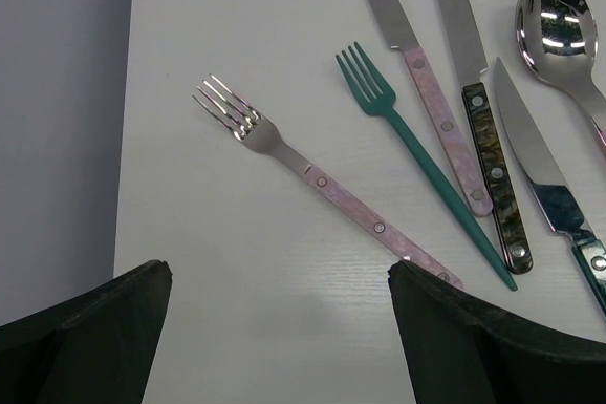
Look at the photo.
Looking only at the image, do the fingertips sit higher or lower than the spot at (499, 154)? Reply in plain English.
In the image, the fingertips appear lower than the spot at (499, 154).
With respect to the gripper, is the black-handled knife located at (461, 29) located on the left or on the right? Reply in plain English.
From what I can see, right.
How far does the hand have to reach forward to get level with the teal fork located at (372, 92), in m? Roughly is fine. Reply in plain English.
0.15 m in the pointing direction.
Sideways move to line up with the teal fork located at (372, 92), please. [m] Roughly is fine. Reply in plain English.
0.06 m to the right, more or less.
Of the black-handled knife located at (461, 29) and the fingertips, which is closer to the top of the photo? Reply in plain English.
The black-handled knife located at (461, 29) is nearer the top of the photo than the fingertips.
